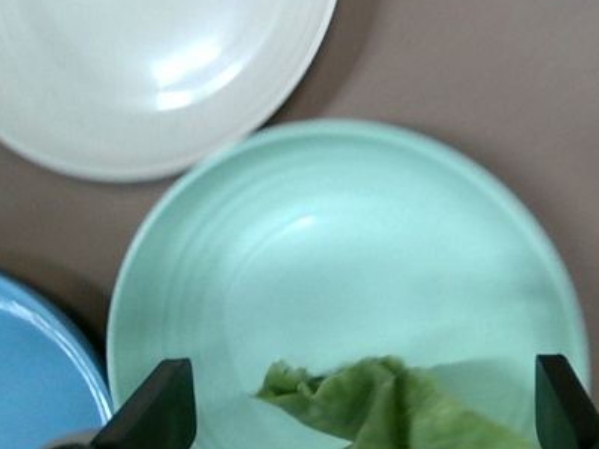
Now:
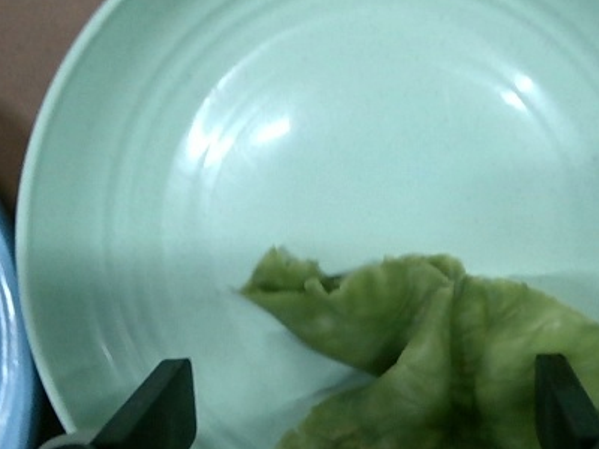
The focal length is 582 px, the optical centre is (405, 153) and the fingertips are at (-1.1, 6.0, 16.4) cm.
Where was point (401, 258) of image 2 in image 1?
[359, 362]
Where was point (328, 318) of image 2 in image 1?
[315, 408]
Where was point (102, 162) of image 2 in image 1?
[157, 313]
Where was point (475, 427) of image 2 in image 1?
out of view
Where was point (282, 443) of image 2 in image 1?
out of view
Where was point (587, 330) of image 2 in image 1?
[466, 414]
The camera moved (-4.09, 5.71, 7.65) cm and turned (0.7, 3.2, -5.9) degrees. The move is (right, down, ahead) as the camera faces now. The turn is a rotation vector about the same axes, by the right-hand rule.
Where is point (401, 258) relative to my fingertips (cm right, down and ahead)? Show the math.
Same point in image 1: (359, 362)
Lens distortion: small
With the camera's turn undone = (359, 362) rotated by (-0.7, -3.2, 5.9) degrees = (304, 364)
Parallax in y = 364 - 258 = 106 px
Pixels from centre = 364 - 153 = 211 px
Depth = (focal length × move down - pixels from centre × move ahead) / parallax = (582 × 5.71 - 211 × 7.65) / 106 = (3323.22 - 1614.15) / 106 = 1709.07 / 106 = 16.1 cm
Right of the camera = (x - centre x) × depth / focal length = (401 - 405) × 16.1 / 582 = -0.1 cm
Down from the camera = (y - centre y) × depth / focal length = (258 - 153) × 16.1 / 582 = 2.9 cm
Offset = (right, down, depth) - fingertips = (-0.1, 2.9, 16.1) - (-1.1, 6.0, 16.4) = (1.0, -3.1, -0.3) cm
Between the fingers? no
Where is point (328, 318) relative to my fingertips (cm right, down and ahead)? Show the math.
Same point in image 1: (315, 408)
Lens distortion: small
With the camera's turn undone = (315, 408) rotated by (-0.7, -3.2, 5.9) degrees = (254, 407)
Parallax in y = 407 - 318 = 89 px
Pixels from centre = 407 - 153 = 254 px
Depth = (focal length × move down - pixels from centre × move ahead) / parallax = (582 × 5.71 - 254 × 7.65) / 89 = (3323.22 - 1943.1) / 89 = 1380.12 / 89 = 15.5 cm
Right of the camera = (x - centre x) × depth / focal length = (328 - 405) × 15.5 / 582 = -2.1 cm
Down from the camera = (y - centre y) × depth / focal length = (318 - 153) × 15.5 / 582 = 4.4 cm
Offset = (right, down, depth) - fingertips = (-2.1, 4.4, 15.5) - (-1.1, 6.0, 16.4) = (-1.0, -1.6, -0.9) cm
Between the fingers? maybe
